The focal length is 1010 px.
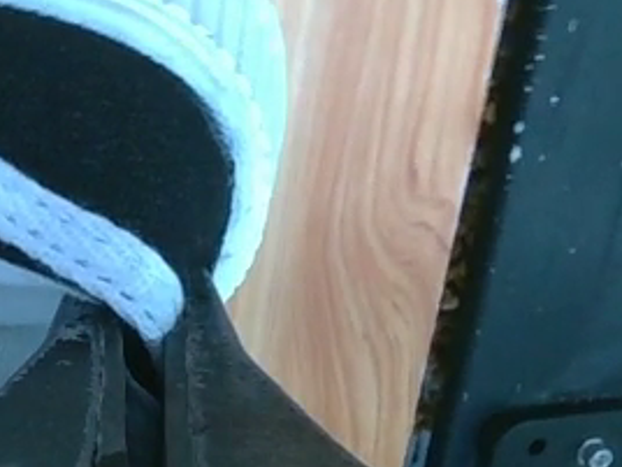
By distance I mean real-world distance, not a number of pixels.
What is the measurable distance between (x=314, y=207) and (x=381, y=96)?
0.113 feet

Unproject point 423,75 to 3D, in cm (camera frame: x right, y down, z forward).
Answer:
(2.8, -4.2, 26.8)

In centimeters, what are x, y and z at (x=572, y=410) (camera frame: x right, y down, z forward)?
(8.1, 5.5, 33.9)

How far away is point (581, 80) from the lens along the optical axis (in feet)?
0.945

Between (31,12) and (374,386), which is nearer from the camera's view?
(31,12)

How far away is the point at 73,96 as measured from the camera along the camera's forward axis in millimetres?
123

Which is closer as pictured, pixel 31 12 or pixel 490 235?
pixel 31 12

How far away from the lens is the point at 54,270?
0.122 metres

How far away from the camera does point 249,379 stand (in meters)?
0.100

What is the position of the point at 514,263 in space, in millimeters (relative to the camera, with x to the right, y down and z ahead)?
(58, 8, 307)

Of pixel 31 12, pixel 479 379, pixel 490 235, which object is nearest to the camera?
pixel 31 12

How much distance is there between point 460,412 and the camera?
0.324 m

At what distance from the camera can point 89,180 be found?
0.124m

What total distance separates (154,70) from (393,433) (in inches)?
8.38

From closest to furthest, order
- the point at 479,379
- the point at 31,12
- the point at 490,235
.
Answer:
the point at 31,12
the point at 490,235
the point at 479,379

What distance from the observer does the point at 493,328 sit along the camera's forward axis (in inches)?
12.41

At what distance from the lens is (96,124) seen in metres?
0.124

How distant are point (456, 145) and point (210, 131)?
0.521 ft

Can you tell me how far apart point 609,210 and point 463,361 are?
0.062m

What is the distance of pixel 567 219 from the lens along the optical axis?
30.7cm

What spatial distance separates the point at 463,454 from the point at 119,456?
26.3 centimetres

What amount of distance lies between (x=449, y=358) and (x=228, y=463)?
242 mm
